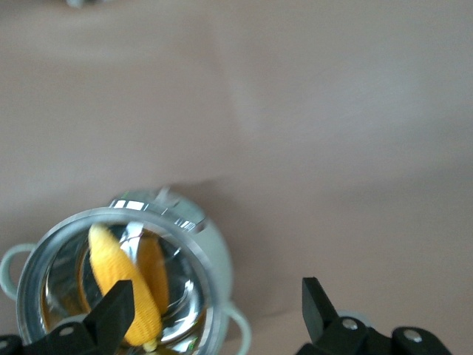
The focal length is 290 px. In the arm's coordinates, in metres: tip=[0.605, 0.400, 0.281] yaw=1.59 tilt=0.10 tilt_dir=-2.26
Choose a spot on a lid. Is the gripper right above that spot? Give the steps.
Lid: pixel (58, 291)
Where the gripper would land: (243, 208)
Error right in the picture ~ -0.229 m
Error up in the picture ~ -0.090 m
Picture right, in the arm's axes = (cos(yaw), sin(yaw)) = (cos(1.59), sin(1.59)) = (-0.019, 1.000)
Picture up, in the arm's axes = (-sin(yaw), cos(yaw)) = (-1.000, -0.019)
Move = error right * picture right + error up * picture up = -0.229 * (-0.019, 1.000) + (-0.090) * (-1.000, -0.019) = (0.094, -0.227) m
New position = tip + move = (0.605, 0.400) + (0.094, -0.227) = (0.699, 0.173) m
Distance to move = sqrt(0.094**2 + (-0.227)**2) = 0.246 m
Lined up (within 0.02 m)? 0.246 >= 0.02, so no
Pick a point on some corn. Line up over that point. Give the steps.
Corn: pixel (150, 260)
Where the gripper would land: (243, 208)
Error right in the picture ~ -0.111 m
Error up in the picture ~ -0.050 m
Picture right, in the arm's axes = (cos(yaw), sin(yaw)) = (cos(1.59), sin(1.59)) = (-0.019, 1.000)
Picture up, in the arm's axes = (-sin(yaw), cos(yaw)) = (-1.000, -0.019)
Move = error right * picture right + error up * picture up = -0.111 * (-0.019, 1.000) + (-0.050) * (-1.000, -0.019) = (0.052, -0.110) m
New position = tip + move = (0.605, 0.400) + (0.052, -0.110) = (0.657, 0.290) m
Distance to move = sqrt(0.052**2 + (-0.110)**2) = 0.122 m
Lined up before moving (within 0.02 m)? 0.122 >= 0.02, so no
